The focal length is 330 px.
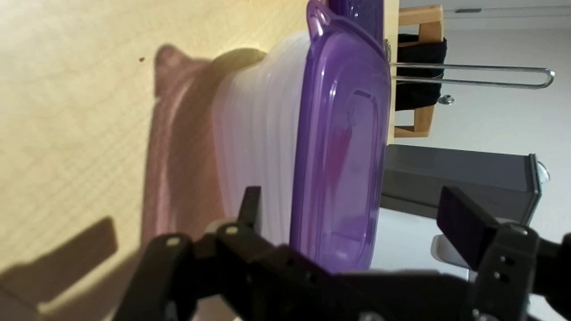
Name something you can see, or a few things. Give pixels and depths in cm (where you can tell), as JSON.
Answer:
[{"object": "translucent purple lid", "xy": [348, 133]}, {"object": "wooden table", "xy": [76, 111], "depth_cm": 15.2}, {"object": "grey box", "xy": [459, 178], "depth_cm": 78.9}]

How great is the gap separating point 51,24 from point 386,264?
0.435m

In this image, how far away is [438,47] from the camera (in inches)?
35.51

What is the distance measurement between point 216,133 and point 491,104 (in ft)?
5.358

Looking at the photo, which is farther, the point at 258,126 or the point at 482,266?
the point at 258,126

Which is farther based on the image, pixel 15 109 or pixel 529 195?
pixel 529 195

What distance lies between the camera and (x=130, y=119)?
178 millimetres

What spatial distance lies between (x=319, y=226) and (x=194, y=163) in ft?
0.320

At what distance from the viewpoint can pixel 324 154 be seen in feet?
0.601

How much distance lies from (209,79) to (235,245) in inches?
6.08

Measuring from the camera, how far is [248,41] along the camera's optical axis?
264mm

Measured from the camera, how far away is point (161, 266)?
95 mm

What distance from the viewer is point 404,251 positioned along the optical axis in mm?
456

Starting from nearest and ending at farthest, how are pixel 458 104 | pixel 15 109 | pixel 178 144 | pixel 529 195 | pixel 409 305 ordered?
pixel 409 305 → pixel 15 109 → pixel 178 144 → pixel 529 195 → pixel 458 104

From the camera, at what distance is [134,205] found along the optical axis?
0.190 m

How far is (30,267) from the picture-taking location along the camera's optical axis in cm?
14.5

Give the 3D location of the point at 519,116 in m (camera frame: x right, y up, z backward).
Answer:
(0.999, 0.194, -1.418)

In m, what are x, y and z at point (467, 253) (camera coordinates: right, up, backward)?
(0.074, -0.038, -0.135)
